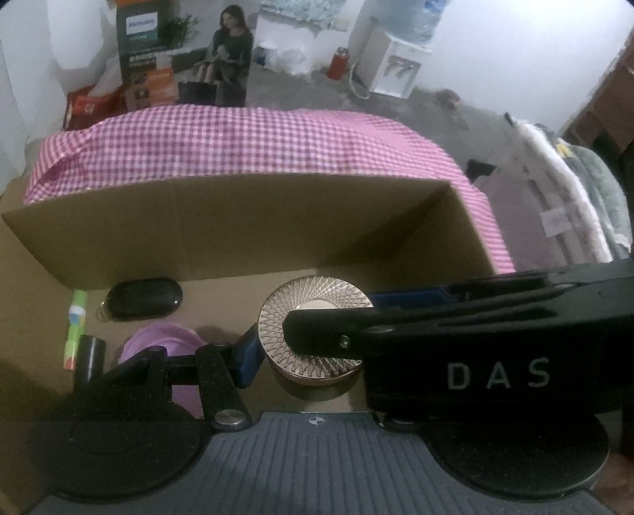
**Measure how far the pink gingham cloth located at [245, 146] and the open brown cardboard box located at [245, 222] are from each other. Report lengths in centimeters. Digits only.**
15.0

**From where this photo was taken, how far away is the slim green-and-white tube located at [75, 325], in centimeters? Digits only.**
16.2

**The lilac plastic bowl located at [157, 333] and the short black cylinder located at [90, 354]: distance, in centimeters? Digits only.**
5.7

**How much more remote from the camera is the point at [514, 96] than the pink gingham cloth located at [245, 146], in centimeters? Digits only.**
133.1

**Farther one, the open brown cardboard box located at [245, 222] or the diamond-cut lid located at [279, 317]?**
open brown cardboard box

